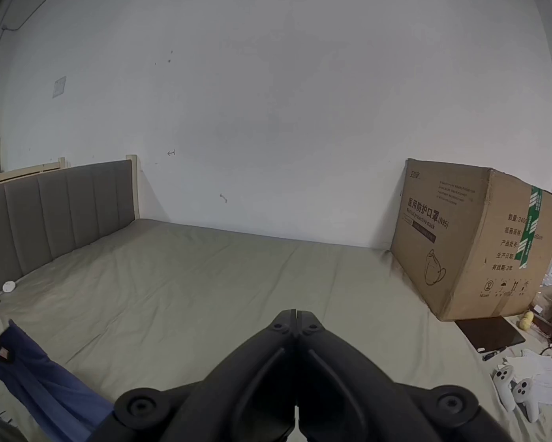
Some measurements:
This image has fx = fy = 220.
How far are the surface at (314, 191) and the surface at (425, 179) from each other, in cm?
53.4 cm
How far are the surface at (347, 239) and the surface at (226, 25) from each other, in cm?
135.6 cm
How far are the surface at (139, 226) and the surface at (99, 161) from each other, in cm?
65.0 cm
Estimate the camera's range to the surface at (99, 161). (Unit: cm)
123.3 cm
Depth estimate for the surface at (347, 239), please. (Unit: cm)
114.7 cm
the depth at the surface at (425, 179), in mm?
808 mm
